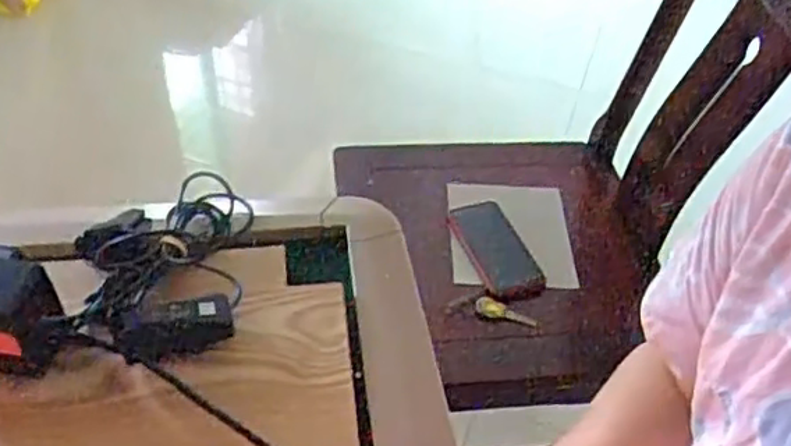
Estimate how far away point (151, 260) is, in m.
0.58
